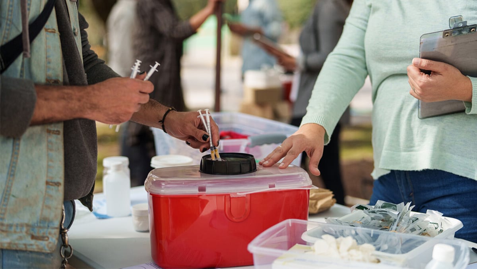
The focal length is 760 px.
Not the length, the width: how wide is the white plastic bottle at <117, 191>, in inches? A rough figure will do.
About 2in.

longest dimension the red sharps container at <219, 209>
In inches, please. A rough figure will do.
About 11in.

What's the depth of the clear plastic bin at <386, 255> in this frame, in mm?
About 1135mm.

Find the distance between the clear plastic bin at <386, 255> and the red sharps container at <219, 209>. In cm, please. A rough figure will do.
About 31cm.

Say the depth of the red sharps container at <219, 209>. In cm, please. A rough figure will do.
About 130cm.

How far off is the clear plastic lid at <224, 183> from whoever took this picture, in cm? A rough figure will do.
About 130cm.

